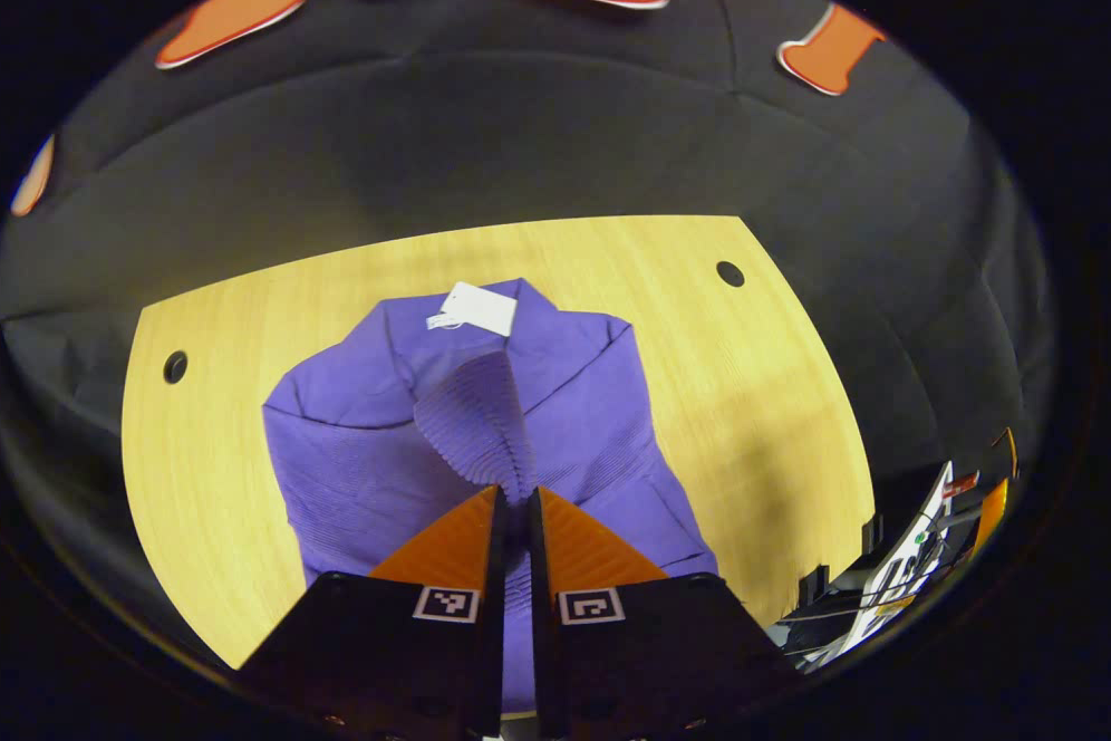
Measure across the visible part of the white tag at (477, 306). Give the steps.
Actual span ~ 7.8 cm
Endpoints: (447, 297), (512, 318)
Apparent span = sqrt((512 - 447)**2 + (318 - 297)**2) = 68 px
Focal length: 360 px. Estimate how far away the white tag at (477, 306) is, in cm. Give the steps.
Distance = focal length * actual span / apparent span = 360 * 7.8 / 68 = 41.3 cm
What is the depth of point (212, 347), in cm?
34.7
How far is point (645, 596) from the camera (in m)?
0.062
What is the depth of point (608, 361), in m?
0.351
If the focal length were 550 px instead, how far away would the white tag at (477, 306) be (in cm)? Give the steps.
Distance = focal length * actual span / apparent span = 550 * 7.8 / 68 = 63.1 cm
